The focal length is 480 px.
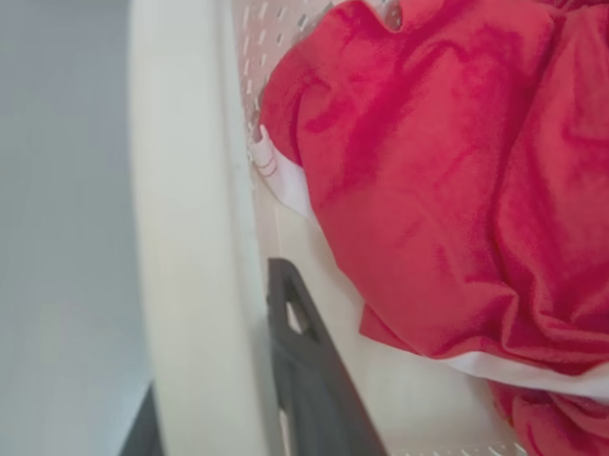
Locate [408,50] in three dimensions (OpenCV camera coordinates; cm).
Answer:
(4.2, -7.1, 18.9)

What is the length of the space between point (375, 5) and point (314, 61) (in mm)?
34

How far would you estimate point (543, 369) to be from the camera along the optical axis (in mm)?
172

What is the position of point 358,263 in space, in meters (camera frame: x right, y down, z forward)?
(0.021, 0.014, 0.188)

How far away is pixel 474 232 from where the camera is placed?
18.8 cm

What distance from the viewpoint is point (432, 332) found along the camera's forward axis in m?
0.18

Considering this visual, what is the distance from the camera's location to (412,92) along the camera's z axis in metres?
0.19

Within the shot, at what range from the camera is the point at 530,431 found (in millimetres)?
178

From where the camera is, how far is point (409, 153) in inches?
7.35

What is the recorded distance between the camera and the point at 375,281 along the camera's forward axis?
0.19 meters

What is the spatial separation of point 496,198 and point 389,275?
51 millimetres

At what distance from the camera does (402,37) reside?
7.34 inches

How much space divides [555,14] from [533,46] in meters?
0.02

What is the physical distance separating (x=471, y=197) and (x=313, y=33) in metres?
0.09

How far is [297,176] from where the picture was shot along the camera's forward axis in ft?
0.64

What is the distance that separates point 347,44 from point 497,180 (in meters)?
0.08

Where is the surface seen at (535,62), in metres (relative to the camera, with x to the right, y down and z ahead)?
(0.089, -0.065, 0.187)
